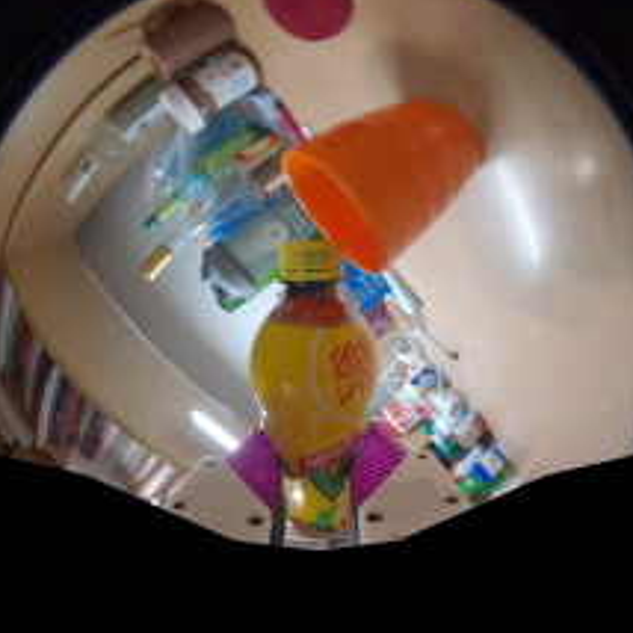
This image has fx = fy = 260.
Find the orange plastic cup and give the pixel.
(406, 173)

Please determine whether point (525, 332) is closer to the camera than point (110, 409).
yes

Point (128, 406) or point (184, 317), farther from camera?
Farther: point (184, 317)

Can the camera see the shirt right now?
no

